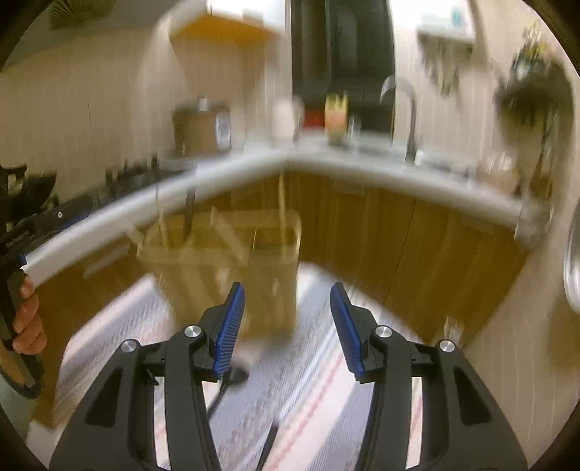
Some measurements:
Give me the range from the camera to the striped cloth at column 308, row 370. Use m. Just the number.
0.242

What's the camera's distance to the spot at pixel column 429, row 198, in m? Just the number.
0.611

